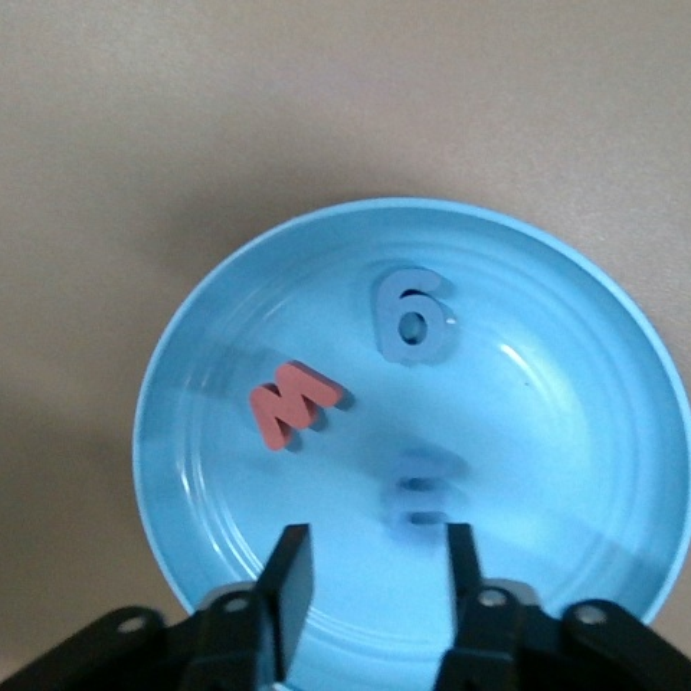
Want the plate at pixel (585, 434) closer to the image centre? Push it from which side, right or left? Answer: right
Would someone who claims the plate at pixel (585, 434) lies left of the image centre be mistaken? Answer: yes
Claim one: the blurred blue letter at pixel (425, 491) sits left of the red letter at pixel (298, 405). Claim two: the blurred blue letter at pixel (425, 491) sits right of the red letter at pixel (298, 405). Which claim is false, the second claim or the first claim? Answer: the first claim
